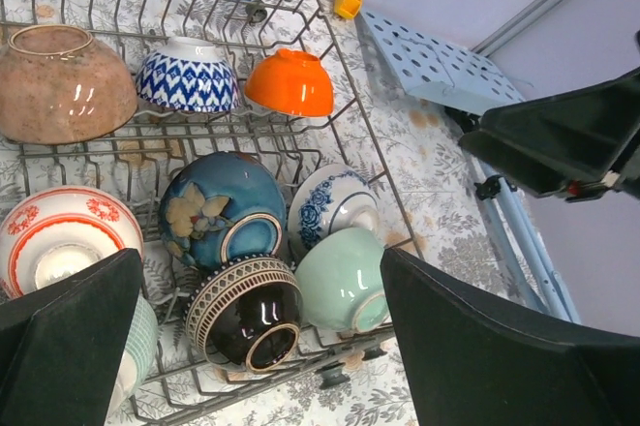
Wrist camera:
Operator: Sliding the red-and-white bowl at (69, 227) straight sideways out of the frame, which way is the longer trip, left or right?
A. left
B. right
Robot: B
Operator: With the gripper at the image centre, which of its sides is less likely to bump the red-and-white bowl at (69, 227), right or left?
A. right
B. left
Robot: A
